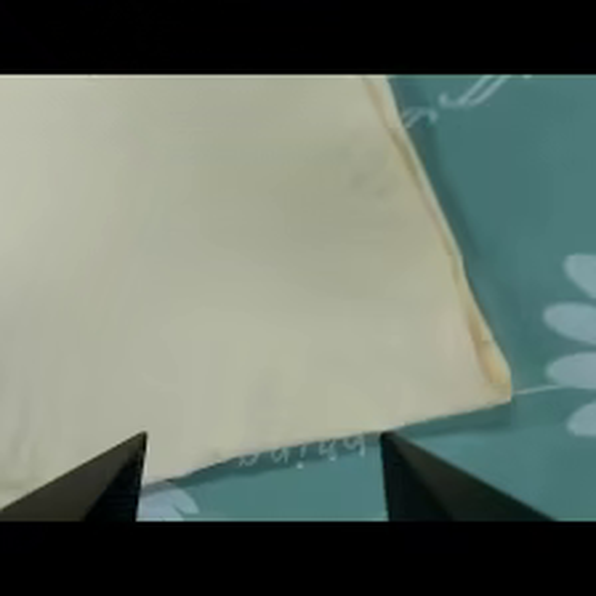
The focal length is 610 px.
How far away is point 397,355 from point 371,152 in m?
0.086

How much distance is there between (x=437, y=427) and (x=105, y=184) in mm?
214

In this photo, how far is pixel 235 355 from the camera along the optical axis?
0.311m

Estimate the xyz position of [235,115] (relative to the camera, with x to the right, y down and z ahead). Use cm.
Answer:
(-1.1, -10.0, 28.3)

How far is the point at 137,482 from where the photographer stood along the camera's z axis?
18.3 centimetres

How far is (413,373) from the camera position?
26.2 cm

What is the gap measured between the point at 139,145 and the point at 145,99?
0.073 ft

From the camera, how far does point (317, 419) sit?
293mm

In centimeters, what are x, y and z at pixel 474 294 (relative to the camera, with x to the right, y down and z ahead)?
(8.5, -1.5, 24.1)

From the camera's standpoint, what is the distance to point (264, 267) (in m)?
0.292

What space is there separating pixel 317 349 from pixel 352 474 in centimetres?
6.3

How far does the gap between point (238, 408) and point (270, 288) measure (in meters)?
0.067

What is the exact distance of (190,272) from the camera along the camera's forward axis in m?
0.316

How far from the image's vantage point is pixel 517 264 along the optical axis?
0.752 feet

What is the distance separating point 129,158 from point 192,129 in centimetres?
4.4

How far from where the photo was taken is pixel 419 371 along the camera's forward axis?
0.854 feet

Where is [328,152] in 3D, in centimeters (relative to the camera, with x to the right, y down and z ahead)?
(3.0, -7.6, 26.1)

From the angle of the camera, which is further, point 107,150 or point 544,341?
point 107,150

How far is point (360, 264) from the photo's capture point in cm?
26.5

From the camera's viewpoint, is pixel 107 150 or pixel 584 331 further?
pixel 107 150
